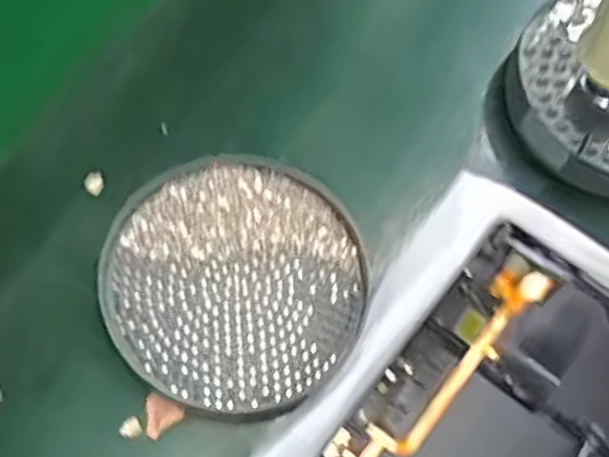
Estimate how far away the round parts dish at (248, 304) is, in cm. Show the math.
Edge pixels: (97, 288), (368, 288)
Physical size ≈ 11.9 cm
Apparent size = 368 − 97 = 271 px
Focal length ≈ 740 px
Distance = focal length × physical size / apparent size = 740 × 11.9 / 271 = 32.5 cm
